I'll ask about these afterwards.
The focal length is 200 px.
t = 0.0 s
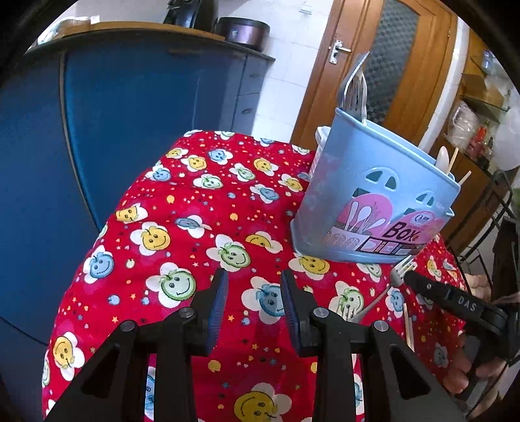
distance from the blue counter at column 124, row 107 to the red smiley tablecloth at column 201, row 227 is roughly 39.8 centimeters
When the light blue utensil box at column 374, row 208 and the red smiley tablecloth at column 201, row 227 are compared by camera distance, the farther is the red smiley tablecloth.
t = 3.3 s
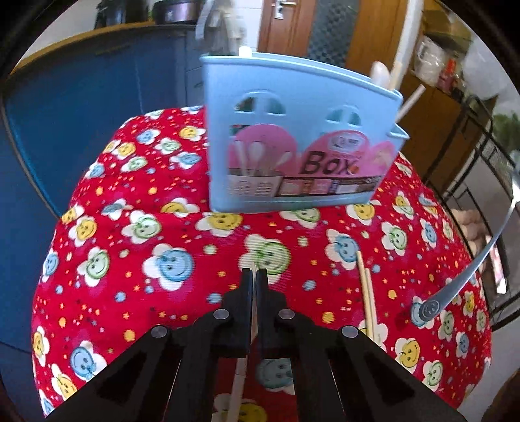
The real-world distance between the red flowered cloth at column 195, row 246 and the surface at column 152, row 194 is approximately 9.5 centimeters.
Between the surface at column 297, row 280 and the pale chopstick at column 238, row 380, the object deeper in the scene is the surface at column 297, row 280.
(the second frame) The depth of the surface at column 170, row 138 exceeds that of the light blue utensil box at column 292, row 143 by 13.3 centimeters.
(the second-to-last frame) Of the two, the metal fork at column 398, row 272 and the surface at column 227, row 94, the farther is the surface at column 227, row 94.
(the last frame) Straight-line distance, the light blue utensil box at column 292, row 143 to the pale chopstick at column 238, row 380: 16.5 centimeters.
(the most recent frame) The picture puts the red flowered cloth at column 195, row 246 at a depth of 14.9 centimeters.
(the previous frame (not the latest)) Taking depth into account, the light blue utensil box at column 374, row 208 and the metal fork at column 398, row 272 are 11.5 centimeters apart.
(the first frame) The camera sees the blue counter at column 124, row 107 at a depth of 33.3 centimeters.
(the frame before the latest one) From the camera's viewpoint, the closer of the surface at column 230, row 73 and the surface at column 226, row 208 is the surface at column 226, row 208.
